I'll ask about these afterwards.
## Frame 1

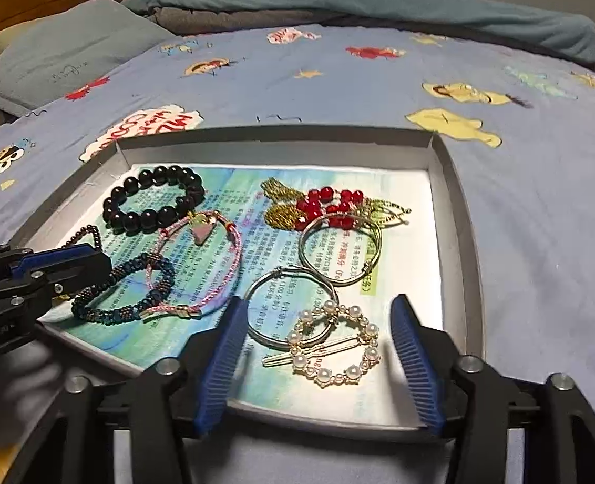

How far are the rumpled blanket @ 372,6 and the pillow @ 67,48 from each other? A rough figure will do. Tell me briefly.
approx 37 inches
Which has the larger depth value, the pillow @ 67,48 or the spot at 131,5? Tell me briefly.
Farther: the spot at 131,5
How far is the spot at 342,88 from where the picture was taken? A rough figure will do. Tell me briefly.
Estimated at 16 inches.
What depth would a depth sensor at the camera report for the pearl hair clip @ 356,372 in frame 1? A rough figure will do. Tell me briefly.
I'd estimate 5 inches.
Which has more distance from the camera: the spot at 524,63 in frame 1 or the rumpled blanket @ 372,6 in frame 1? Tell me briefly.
The rumpled blanket @ 372,6 in frame 1.
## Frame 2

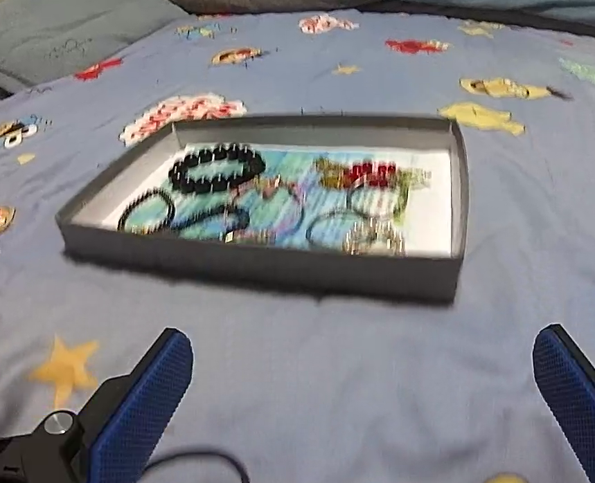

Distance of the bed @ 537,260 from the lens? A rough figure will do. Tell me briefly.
About 9 inches.
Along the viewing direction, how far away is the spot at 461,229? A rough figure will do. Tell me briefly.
Its depth is about 9 inches.
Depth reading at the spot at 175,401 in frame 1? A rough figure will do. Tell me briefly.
About 3 inches from the camera.
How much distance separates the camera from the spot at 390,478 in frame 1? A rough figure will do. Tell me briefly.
That's 4 inches.
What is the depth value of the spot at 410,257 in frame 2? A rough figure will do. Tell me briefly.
I'd say 8 inches.
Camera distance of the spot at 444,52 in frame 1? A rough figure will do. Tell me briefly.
I'd estimate 22 inches.
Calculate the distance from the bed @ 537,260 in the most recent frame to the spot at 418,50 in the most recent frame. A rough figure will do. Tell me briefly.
23 inches
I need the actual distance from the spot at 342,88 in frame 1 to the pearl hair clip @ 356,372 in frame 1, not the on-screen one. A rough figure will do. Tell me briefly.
I get 15 inches.
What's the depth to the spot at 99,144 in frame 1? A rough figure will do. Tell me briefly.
Its depth is about 14 inches.
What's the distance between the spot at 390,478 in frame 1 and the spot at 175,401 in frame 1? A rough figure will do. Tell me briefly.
My estimate is 3 inches.
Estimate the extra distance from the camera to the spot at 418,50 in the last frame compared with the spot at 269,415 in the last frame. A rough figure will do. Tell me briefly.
Around 21 inches deeper.
